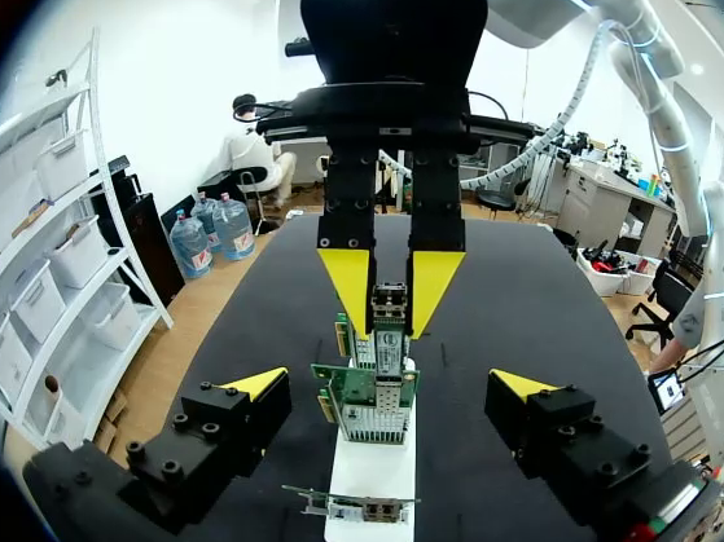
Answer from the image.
What's the camera depth reading for the spot at 593,254? Report lengths in m.

1.38 m

For this image, determine the depth of the spot at 444,490. Report lengths in m.

0.19 m

Of the spot at 455,338 and the spot at 198,88, which is a longer way from the camera?

the spot at 198,88

Tell me which of the spot at 306,69 and the spot at 587,241 sits nearer to the lens.

the spot at 587,241

What is the distance between the camera and the spot at 400,368? Report lengths in m.

0.14 m

